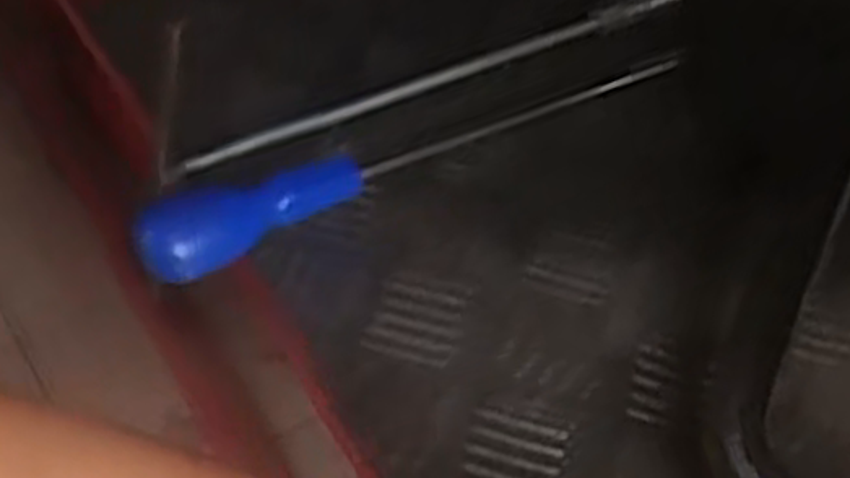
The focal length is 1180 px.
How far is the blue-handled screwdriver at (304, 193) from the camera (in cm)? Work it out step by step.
Opposite edges: (133, 245), (681, 61)
Actual size across the view ≈ 23.8 cm
Apparent size = √((681 - 133)² + (245 - 61)²) = 578 px
Distance = focal length × actual size / apparent size = 1180 × 23.8 / 578 = 48.6 cm
